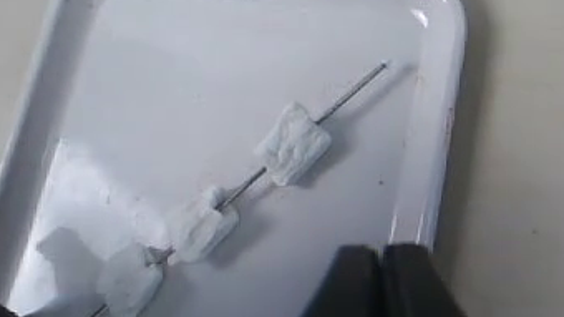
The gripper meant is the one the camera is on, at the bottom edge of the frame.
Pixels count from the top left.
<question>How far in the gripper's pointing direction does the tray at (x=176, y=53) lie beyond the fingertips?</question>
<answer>About 0.248 metres</answer>
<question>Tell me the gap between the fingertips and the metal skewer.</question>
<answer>About 0.222 metres</answer>
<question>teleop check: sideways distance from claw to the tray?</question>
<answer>Left by 0.090 metres</answer>
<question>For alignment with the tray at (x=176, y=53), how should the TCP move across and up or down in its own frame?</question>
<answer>Left by 0.090 metres, down by 0.042 metres</answer>
